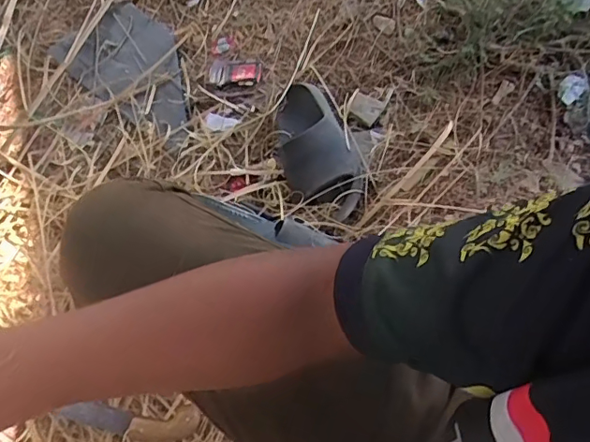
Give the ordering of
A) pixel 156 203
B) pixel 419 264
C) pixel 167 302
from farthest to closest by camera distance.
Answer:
pixel 156 203
pixel 167 302
pixel 419 264

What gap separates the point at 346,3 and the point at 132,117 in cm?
45.4

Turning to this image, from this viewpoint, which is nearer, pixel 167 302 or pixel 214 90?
pixel 167 302

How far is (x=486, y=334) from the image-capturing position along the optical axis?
0.836ft

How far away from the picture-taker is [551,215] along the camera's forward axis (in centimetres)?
24.5

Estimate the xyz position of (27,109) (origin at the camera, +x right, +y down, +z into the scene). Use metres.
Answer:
(-0.512, -0.215, 1.012)

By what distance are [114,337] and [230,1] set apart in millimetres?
881

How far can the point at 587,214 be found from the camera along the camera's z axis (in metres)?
0.229

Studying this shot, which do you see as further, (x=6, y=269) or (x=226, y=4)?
(x=226, y=4)

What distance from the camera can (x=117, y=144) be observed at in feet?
3.174

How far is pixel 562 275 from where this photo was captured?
0.228 metres

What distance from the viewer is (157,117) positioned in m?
0.973

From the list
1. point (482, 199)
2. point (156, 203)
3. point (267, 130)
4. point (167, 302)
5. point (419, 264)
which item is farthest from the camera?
point (267, 130)

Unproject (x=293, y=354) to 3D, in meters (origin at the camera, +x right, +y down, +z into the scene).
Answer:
(-0.001, 0.084, 0.333)

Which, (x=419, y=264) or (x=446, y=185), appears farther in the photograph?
(x=446, y=185)

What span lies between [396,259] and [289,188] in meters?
0.574

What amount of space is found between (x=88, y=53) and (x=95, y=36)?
3.9 cm

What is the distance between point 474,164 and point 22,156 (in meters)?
0.801

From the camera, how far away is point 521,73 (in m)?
0.884

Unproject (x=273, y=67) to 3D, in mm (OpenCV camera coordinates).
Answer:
(-40, -288, 993)

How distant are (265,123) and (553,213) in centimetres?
76.7

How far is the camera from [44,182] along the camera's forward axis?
94.9 cm

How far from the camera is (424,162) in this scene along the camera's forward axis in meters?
0.860
